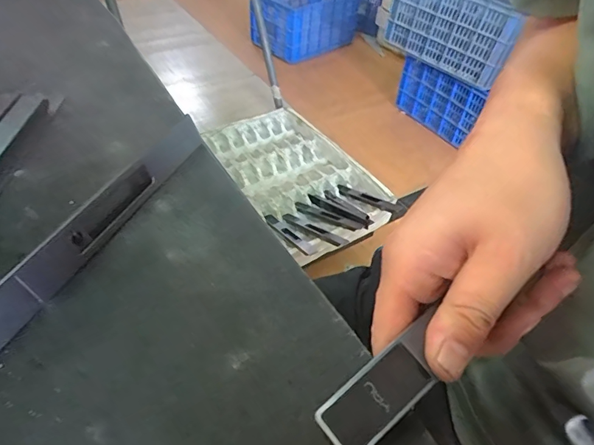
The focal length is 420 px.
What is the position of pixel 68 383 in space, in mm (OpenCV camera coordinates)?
(-111, 79, 207)

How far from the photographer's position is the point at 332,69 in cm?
191.9

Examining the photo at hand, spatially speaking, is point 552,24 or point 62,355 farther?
point 552,24

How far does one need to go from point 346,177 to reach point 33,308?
97.4 cm

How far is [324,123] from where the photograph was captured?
5.633 ft

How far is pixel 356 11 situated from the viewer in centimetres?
208.2

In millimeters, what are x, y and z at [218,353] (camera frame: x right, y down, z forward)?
(-41, 69, 222)

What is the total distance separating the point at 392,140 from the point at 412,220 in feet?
4.891

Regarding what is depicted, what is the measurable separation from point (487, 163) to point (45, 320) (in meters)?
0.241

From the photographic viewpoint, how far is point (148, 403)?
0.666ft

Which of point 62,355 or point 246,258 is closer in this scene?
point 62,355

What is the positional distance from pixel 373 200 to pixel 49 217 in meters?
0.892

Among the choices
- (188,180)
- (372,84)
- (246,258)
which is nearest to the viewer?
(246,258)

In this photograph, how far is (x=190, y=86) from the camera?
67.91 inches

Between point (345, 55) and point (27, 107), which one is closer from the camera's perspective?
point (27, 107)

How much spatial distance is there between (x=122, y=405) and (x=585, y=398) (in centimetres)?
23.2

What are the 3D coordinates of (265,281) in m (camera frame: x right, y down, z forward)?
(-0.019, 0.036, 0.257)

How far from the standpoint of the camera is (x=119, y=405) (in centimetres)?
20.1

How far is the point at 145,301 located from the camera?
0.797ft

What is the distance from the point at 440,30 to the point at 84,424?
1534 mm

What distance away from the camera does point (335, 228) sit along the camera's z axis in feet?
3.312

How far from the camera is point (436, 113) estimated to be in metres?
1.586

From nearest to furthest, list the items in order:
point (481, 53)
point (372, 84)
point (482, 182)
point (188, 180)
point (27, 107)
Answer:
1. point (482, 182)
2. point (188, 180)
3. point (27, 107)
4. point (481, 53)
5. point (372, 84)
